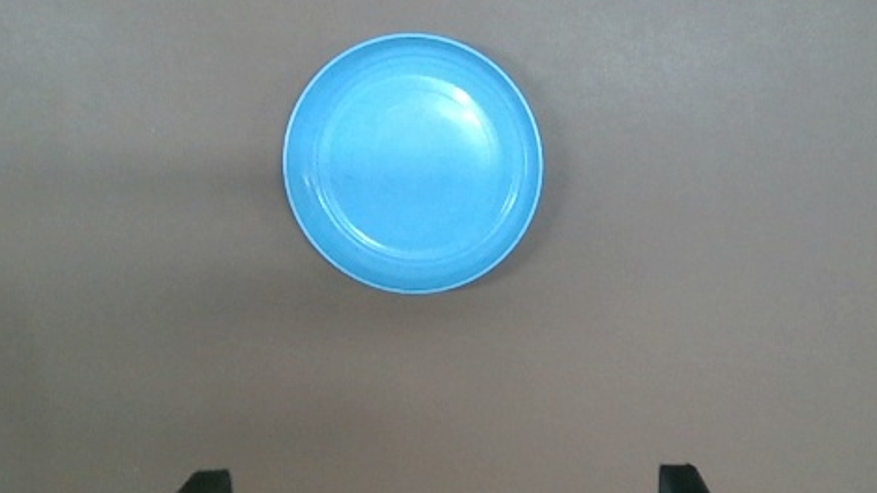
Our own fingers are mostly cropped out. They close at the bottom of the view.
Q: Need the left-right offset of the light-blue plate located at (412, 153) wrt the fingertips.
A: left: 1.9 inches
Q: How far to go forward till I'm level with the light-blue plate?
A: ~15.9 inches
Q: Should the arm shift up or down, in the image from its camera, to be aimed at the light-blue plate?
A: up
